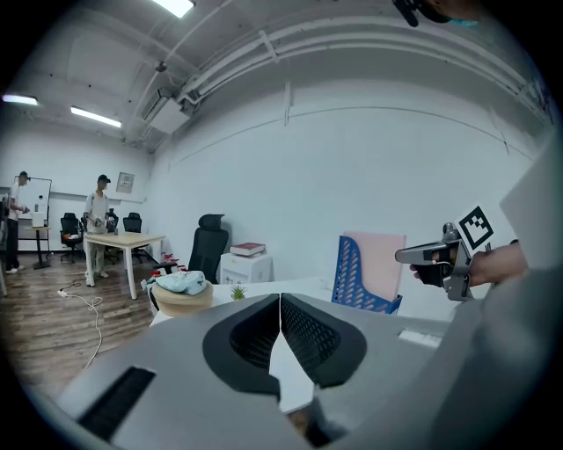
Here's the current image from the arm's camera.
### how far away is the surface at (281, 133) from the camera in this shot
44.4 inches

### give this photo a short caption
gripper's view of a white-walled workspace

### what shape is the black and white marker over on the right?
a square, tilted like a diamond

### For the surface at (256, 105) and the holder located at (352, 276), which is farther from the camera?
The surface at (256, 105)

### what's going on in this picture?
a wide fisheye view past a gripper's dark jaws shows a white-walled room with a blue mesh item, an office chair and a wooden table, plus people standing at the left and someone's arm with a device at the right.

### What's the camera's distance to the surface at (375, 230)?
31.8 inches

